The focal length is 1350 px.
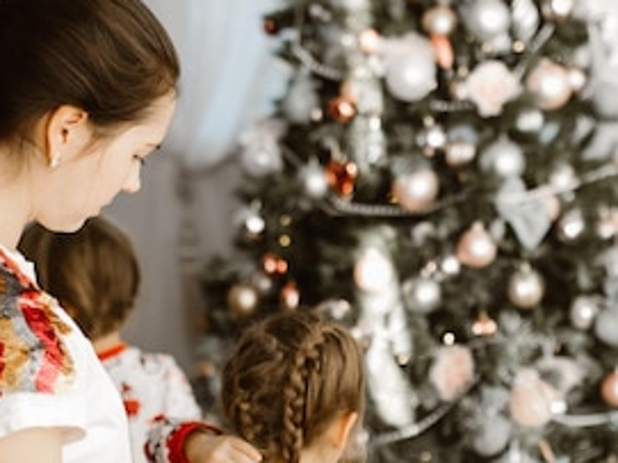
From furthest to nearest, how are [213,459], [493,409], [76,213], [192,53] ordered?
[192,53] > [493,409] > [213,459] > [76,213]

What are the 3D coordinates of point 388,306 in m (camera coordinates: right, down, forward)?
(0.17, 0.16, 2.89)

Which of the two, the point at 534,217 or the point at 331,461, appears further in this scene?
the point at 534,217

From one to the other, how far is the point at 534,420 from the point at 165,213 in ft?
6.11

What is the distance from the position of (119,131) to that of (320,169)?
1744 millimetres

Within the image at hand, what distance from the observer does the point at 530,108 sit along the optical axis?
286 cm

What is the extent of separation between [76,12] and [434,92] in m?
1.79

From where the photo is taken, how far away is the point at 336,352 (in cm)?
176

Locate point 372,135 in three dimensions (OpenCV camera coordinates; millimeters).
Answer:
(139, -207, 2946)

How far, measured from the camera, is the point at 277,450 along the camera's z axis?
69.7 inches

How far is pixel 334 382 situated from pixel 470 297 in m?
1.18

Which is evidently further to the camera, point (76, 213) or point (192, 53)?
point (192, 53)

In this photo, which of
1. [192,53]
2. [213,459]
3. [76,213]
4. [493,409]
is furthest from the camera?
[192,53]

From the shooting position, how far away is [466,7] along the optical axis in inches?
113

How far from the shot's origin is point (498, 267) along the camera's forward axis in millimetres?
2910

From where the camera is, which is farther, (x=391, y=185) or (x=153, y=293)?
(x=153, y=293)

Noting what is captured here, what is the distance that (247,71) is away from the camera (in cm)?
412

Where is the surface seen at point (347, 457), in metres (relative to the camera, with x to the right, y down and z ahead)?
(0.05, 0.32, 1.91)

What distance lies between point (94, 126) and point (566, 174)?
180cm

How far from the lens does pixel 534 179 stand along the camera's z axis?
9.50 ft

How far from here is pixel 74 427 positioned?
114 cm

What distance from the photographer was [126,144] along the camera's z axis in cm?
127

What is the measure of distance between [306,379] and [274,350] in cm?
6
